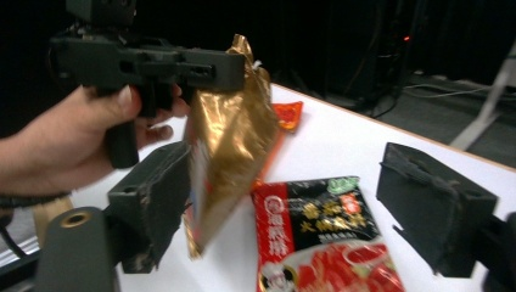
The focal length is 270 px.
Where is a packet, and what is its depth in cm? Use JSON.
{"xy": [323, 254], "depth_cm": 27.6}
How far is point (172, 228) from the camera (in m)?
0.080
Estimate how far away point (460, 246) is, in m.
0.063
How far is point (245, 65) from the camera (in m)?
0.169
